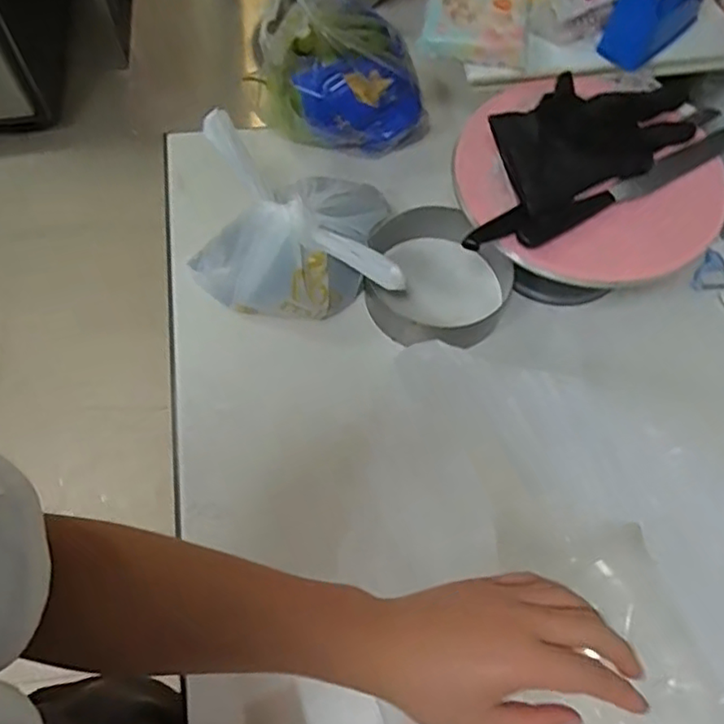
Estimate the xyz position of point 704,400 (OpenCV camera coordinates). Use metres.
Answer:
(0.408, 0.047, 0.783)

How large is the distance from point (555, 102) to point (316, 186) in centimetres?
27.2

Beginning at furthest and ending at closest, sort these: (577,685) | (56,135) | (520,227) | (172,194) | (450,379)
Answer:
(56,135) → (172,194) → (520,227) → (450,379) → (577,685)

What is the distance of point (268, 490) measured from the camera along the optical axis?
66.2 centimetres

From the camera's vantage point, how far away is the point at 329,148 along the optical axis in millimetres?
919

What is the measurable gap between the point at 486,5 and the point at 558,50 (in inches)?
4.06

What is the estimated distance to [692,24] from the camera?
2.735 feet

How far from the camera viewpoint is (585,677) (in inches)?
14.05

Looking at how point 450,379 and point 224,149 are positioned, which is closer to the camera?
point 450,379

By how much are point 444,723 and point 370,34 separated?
88.2 centimetres

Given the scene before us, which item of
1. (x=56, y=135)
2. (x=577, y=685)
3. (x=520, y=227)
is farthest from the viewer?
(x=56, y=135)

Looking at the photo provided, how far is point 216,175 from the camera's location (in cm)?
82.7

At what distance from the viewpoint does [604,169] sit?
2.339 feet

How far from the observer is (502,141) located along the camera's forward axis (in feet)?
2.243

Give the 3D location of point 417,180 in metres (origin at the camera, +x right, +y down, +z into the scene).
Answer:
(0.076, -0.249, 0.903)

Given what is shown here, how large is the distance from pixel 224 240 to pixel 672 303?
55.7cm

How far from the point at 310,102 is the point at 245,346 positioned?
1.099ft

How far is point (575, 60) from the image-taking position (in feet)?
2.655

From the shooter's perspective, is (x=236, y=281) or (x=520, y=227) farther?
(x=236, y=281)

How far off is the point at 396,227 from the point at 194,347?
0.292 metres

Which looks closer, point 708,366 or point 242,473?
point 242,473

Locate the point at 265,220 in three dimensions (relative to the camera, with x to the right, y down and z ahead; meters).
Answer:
(-0.104, -0.152, 0.701)

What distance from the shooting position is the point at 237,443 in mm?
708
